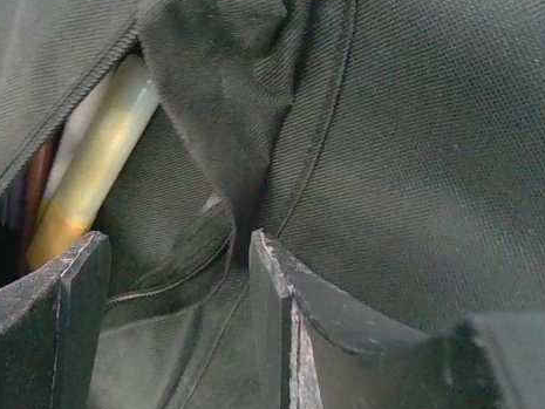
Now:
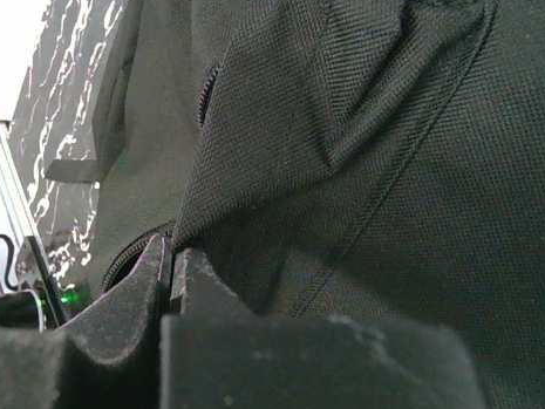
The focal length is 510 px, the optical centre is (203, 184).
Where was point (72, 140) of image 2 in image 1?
out of view
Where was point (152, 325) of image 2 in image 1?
on the gripper
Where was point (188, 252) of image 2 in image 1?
on the gripper
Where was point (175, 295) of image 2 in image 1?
on the gripper
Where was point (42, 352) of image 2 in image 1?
on the gripper
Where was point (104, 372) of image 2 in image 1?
on the gripper
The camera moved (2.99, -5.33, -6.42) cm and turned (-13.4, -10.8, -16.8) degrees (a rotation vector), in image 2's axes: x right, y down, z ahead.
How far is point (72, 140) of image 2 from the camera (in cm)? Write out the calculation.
Same point in image 1: out of view, so can't triangulate
Estimated depth: about 53.5 cm
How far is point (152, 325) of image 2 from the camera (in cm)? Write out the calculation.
Same point in image 1: it moves with the camera, so can't triangulate
Estimated depth: about 7.9 cm
